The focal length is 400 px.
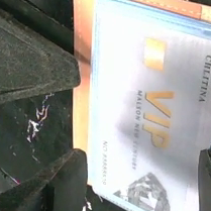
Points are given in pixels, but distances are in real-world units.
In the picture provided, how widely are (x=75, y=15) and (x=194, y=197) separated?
0.091 meters

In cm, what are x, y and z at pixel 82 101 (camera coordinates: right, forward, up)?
(-1.0, 18.9, 0.2)

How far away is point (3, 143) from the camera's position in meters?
0.262

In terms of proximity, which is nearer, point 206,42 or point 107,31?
point 206,42

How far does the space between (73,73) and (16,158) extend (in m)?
0.115

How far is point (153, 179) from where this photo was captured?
0.544ft

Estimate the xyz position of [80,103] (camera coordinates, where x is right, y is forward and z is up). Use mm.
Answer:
(-11, 190, 1)

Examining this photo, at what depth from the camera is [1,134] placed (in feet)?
0.849

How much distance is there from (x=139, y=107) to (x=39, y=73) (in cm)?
4.1

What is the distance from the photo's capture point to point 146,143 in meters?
0.161

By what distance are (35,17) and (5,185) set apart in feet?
0.487

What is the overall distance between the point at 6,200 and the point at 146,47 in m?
0.075

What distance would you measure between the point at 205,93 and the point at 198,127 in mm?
14

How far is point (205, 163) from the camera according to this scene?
122mm

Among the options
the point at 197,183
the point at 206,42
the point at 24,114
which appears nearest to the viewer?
the point at 206,42

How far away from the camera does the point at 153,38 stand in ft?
0.465

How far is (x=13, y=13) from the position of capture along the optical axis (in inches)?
6.76

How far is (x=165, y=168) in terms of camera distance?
159 mm

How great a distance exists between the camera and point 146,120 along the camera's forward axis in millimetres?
157

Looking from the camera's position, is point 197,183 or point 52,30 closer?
point 197,183

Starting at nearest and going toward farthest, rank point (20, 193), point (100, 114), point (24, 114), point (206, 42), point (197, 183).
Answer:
point (20, 193), point (206, 42), point (197, 183), point (100, 114), point (24, 114)

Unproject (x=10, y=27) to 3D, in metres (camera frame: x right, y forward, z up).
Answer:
(-0.033, 0.148, 0.028)

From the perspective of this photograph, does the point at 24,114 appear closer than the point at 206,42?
No
